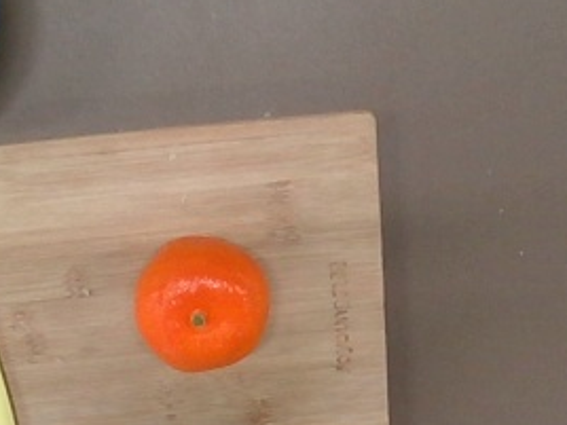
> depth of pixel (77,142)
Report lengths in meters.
~0.461 meters
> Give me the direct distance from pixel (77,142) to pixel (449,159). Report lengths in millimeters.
~215 millimeters
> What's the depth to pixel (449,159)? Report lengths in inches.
~19.5 inches
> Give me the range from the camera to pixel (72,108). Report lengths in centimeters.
~47.1 centimeters
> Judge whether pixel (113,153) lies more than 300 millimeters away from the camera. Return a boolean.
true
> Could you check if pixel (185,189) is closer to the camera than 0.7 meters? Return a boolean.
true
